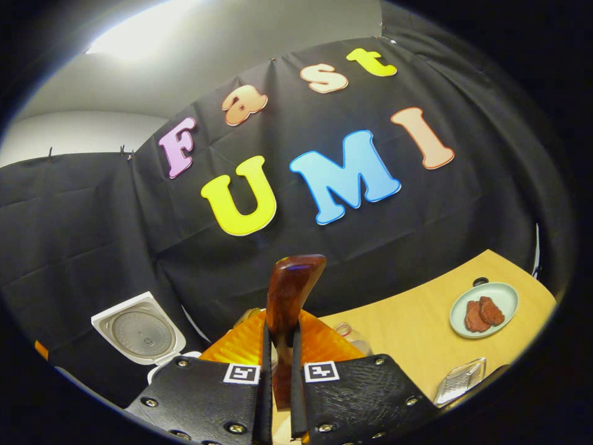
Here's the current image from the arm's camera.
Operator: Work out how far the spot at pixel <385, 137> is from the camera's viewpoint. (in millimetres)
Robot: About 653 millimetres.
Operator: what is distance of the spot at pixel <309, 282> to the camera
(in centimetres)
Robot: About 9.5 centimetres.
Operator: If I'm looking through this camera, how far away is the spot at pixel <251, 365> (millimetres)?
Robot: About 62 millimetres.
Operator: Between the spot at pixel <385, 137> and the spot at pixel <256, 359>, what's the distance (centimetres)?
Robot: About 82.0 centimetres.
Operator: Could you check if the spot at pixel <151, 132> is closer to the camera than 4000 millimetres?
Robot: Yes.
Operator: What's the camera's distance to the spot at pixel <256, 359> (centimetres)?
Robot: About 7.2 centimetres.
